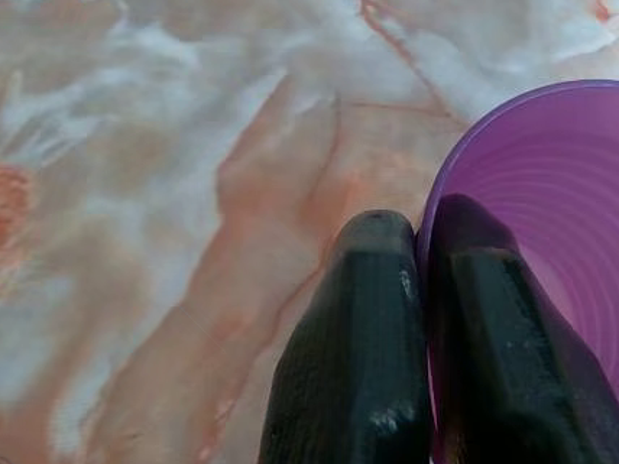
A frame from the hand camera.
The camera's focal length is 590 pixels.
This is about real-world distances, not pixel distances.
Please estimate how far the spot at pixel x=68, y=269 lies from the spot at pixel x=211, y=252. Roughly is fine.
47 mm.
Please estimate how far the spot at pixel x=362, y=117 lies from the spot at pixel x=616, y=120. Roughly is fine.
119 mm.
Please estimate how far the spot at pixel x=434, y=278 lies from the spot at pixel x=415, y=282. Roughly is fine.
6 mm.
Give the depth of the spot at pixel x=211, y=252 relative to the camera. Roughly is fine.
201 mm.
